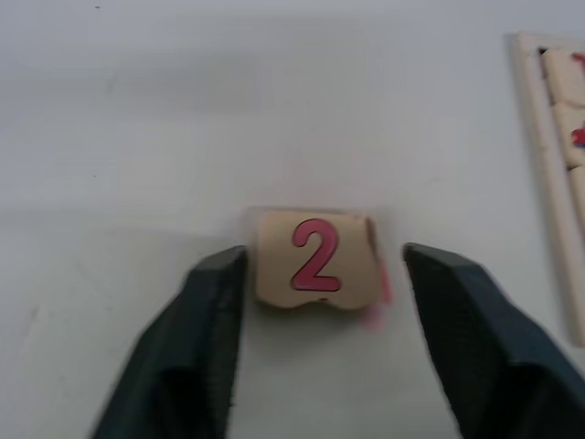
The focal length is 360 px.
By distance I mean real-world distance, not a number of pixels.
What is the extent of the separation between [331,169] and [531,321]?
0.073m

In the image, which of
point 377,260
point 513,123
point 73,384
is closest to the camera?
point 73,384

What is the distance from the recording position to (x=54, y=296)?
96 mm

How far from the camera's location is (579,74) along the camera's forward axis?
0.483 feet

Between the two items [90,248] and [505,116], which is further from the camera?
[505,116]

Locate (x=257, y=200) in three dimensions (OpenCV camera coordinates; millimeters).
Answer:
(-11, -6, 112)

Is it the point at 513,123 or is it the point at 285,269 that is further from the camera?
the point at 513,123

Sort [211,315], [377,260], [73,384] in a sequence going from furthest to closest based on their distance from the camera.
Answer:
[377,260] > [73,384] > [211,315]

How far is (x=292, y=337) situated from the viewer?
0.327ft

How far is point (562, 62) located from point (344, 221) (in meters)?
0.123

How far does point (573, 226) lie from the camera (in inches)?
4.93

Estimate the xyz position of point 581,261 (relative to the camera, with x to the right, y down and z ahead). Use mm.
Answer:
(99, 14, 121)

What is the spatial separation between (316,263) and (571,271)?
0.291 feet

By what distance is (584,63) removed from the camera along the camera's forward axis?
5.87 inches

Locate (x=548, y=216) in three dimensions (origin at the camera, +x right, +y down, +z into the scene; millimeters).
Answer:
(91, -1, 126)

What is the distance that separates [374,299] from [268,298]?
1.21 inches

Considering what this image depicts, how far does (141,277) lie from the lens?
100mm

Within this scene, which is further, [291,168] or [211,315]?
[291,168]

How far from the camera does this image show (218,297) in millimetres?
68

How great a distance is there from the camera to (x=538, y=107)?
0.142 m

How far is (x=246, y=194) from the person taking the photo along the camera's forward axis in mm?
112

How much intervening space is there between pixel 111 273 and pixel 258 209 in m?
0.045
